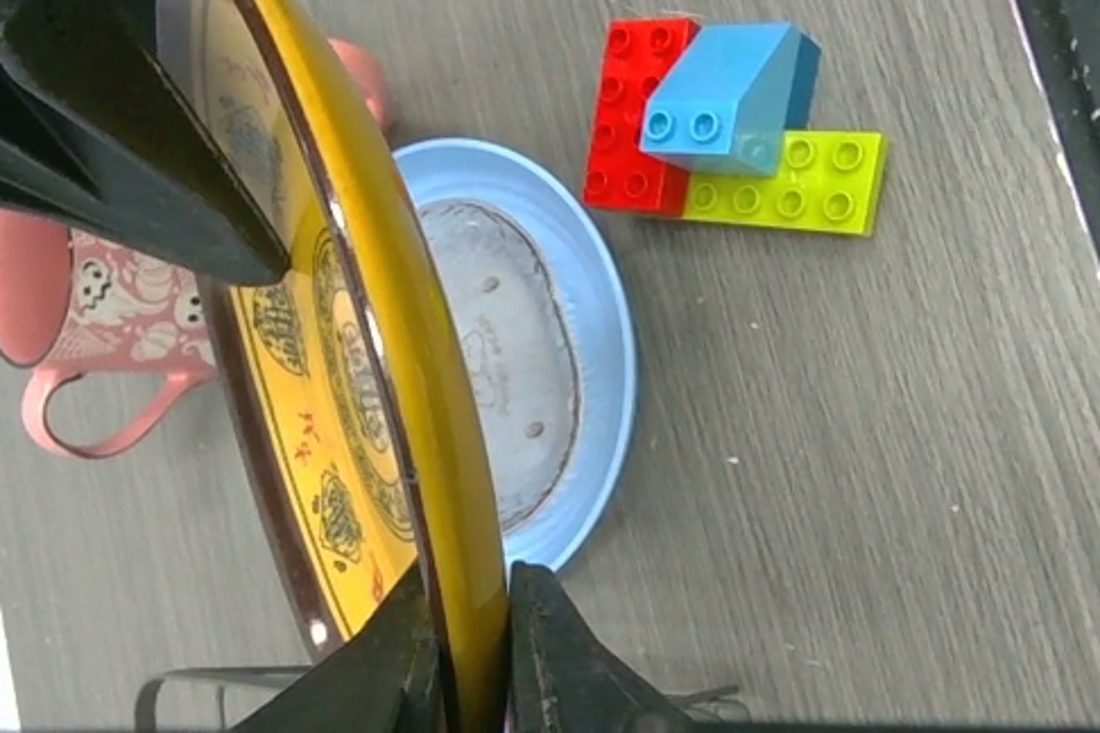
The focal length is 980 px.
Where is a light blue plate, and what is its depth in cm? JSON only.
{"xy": [544, 317], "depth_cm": 40.1}
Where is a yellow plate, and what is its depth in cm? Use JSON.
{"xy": [342, 367], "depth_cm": 18.9}
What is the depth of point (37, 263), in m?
0.452
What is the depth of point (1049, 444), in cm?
29.8
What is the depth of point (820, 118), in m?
0.336
